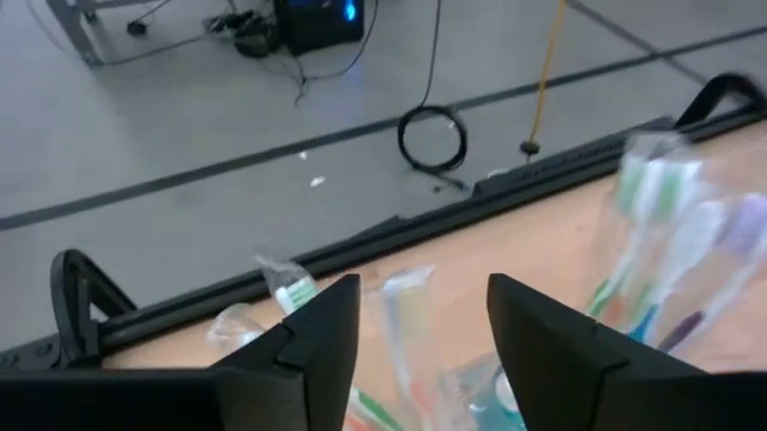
To set a block down between the black rail at (358, 240) and the station at (671, 240) in the image, which side of the black rail at (358, 240) should it go on, right or left?
(A) left
(B) right
B
Between the claim that the black rail at (358, 240) is further left than the station at (671, 240) and the claim that the station at (671, 240) is further left than the black rail at (358, 240), which is correct, the first claim or the second claim?
(A) the second claim
(B) the first claim
B
Does the station at (671, 240) fail to be nearer the lens than the black rail at (358, 240)?
(A) no
(B) yes
A
